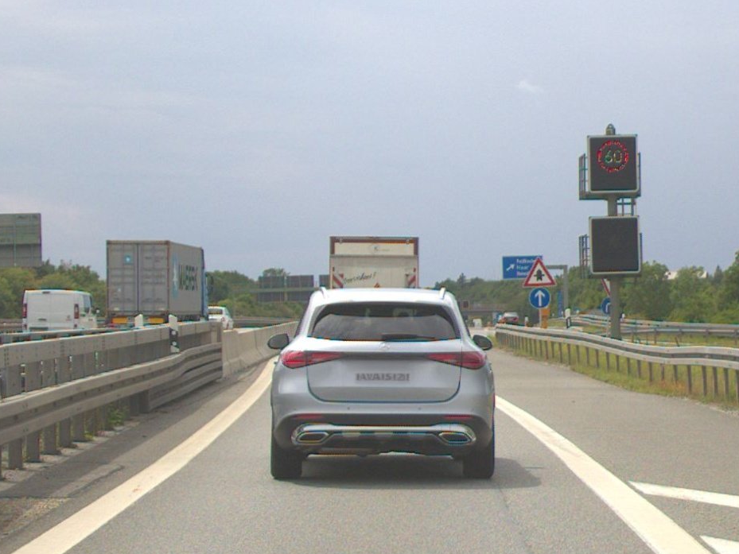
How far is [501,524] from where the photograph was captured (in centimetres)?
1879

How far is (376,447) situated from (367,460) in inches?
6.3

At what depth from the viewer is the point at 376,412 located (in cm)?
2152

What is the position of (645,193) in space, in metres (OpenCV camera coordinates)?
(7.69, -2.32, 75.95)

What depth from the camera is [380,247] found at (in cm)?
6665

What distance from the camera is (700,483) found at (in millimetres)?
23258

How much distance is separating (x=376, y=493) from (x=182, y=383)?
13687 millimetres

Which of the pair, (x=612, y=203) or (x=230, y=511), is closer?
(x=230, y=511)

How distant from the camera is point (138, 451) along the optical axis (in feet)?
93.7

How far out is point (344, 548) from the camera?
17.1m

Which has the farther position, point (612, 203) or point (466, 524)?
point (612, 203)

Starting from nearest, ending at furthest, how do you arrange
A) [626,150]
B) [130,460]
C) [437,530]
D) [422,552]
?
1. [422,552]
2. [437,530]
3. [130,460]
4. [626,150]

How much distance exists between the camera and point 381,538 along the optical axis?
1772 cm

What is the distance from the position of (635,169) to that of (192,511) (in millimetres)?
57019

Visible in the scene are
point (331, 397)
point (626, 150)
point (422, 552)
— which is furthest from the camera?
point (626, 150)

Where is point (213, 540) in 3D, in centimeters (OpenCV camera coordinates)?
(-101, 170, 1774)

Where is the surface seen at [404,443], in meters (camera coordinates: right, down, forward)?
(0.28, 1.30, 21.39)

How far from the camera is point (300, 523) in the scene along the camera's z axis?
751 inches

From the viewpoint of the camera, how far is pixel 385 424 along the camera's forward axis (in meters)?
21.4

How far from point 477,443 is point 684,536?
381 cm

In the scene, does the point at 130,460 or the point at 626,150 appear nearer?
the point at 130,460

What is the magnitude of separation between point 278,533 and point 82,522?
1.68m

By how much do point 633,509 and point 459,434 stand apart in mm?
1996
